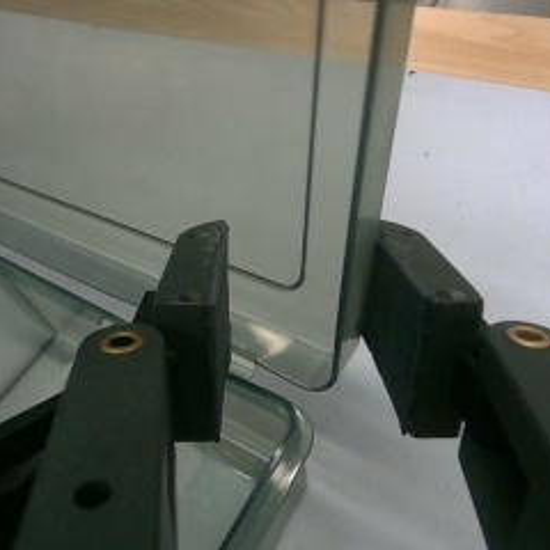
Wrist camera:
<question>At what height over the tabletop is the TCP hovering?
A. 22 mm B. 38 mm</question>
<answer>B. 38 mm</answer>
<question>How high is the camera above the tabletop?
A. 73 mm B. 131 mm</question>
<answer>B. 131 mm</answer>
